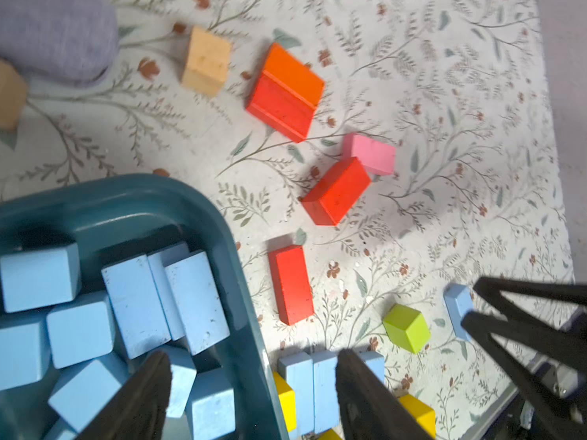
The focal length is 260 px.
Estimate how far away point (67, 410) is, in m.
0.141
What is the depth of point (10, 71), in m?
0.139
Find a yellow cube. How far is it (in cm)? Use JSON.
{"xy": [423, 413], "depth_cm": 27.4}
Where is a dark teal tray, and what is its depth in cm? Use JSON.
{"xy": [126, 215], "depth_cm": 18.4}
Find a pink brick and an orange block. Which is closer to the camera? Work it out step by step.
Pink brick: pixel (375, 153), depth ≈ 26.1 cm
Orange block: pixel (336, 192), depth ≈ 22.7 cm
Comparison: 22.7 < 26.1
Closer: orange block
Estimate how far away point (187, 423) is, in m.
0.200
